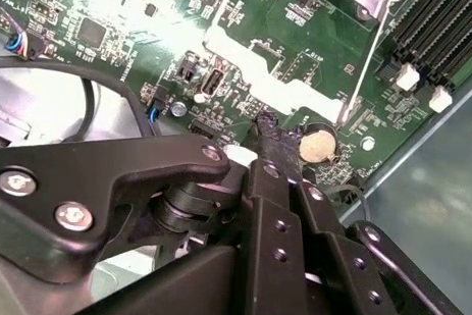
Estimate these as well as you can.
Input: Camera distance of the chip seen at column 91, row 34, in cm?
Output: 19 centimetres
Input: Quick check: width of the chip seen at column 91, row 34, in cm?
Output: 1 centimetre
